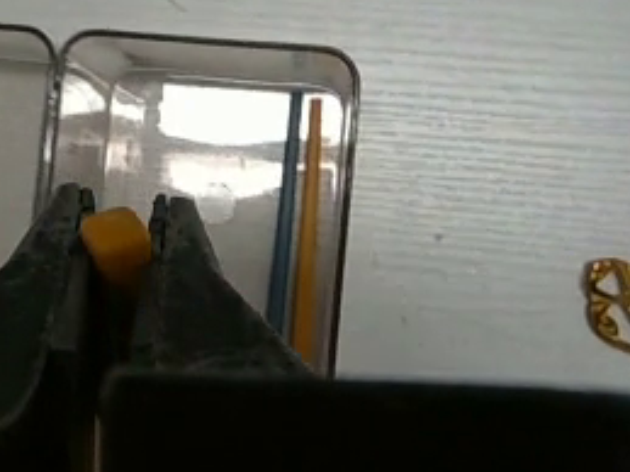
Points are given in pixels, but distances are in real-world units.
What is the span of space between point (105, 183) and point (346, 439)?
274 mm

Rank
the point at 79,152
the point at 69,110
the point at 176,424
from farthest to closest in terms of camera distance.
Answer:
the point at 79,152 → the point at 69,110 → the point at 176,424

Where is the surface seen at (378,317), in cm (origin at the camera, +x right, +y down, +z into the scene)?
(1.8, 2.4, 30.1)

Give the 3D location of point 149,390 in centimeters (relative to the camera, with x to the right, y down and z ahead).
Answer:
(-0.6, 0.6, 3.6)

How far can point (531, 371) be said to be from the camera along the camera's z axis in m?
0.301

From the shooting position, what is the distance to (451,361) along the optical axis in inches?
11.84

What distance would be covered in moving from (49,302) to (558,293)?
22.6cm

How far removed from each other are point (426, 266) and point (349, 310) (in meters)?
0.027

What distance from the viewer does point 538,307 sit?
300 mm

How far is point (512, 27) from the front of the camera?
29.8 centimetres

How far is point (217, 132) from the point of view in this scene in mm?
298

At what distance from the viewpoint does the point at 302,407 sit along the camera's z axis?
0.035 meters

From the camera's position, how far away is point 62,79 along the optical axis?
0.240 m

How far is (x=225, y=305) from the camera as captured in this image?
99mm

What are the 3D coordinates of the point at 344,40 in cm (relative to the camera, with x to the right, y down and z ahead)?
(0.9, -6.1, 29.8)

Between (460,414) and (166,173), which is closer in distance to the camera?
(460,414)

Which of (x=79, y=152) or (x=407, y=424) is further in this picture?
(x=79, y=152)

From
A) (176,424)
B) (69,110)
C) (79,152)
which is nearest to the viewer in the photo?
(176,424)

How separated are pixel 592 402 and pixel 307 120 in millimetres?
264

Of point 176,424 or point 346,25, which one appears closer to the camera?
point 176,424

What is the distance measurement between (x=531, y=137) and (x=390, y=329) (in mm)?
72

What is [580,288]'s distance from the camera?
300 millimetres
